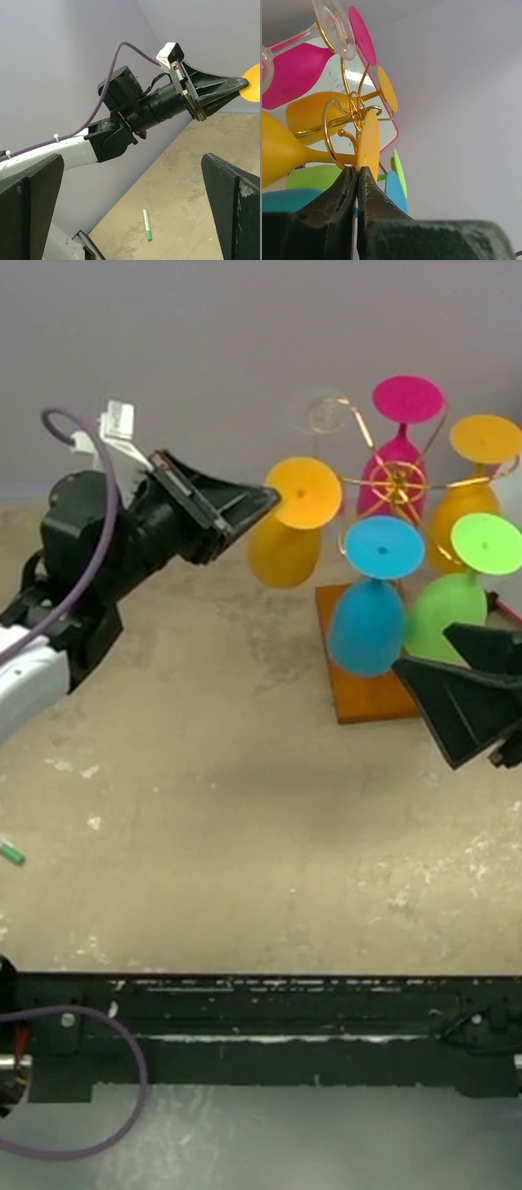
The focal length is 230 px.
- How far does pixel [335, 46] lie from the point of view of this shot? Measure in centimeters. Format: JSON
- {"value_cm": 20.0}
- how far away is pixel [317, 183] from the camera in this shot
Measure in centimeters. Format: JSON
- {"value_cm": 32.5}
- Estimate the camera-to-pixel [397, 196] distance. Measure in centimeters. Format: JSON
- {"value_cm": 25.2}
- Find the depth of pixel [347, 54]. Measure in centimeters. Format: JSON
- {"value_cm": 21.7}
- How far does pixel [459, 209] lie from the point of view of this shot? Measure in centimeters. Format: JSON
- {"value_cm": 76.7}
